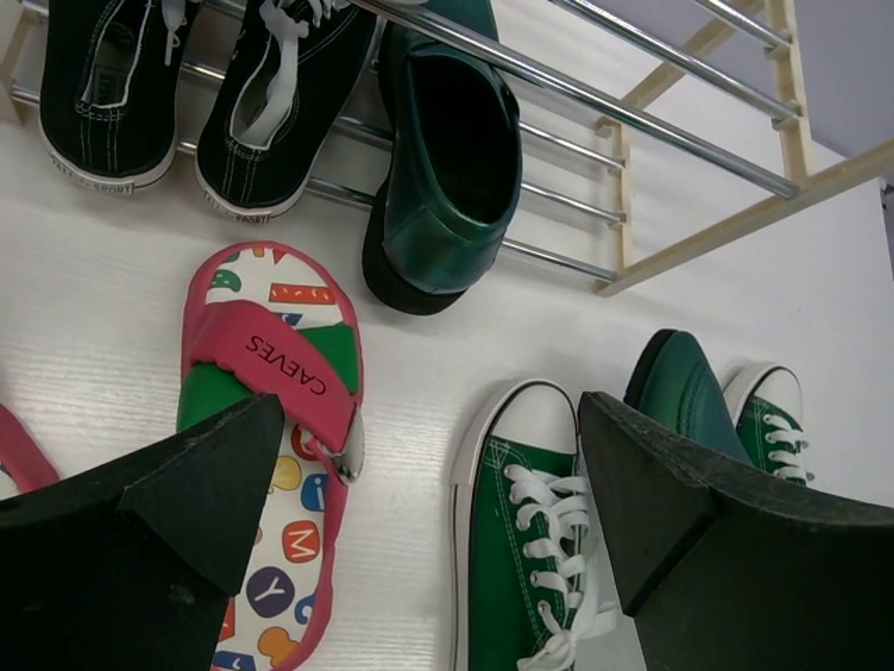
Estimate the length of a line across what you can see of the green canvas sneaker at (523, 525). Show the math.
Physical size: about 9.3 cm
Edge pixels: (451, 525), (590, 525)
Apparent size = 590 - 451 = 139 px
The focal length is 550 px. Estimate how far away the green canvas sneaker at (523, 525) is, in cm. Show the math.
Distance = focal length * physical size / apparent size = 550 * 9.3 / 139 = 36.8 cm
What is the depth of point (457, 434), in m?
0.406
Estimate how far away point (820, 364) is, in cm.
61.5
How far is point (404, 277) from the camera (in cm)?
33.6
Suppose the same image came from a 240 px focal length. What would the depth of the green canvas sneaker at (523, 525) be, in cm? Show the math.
Distance = focal length * physical size / apparent size = 240 * 9.3 / 139 = 16.1 cm
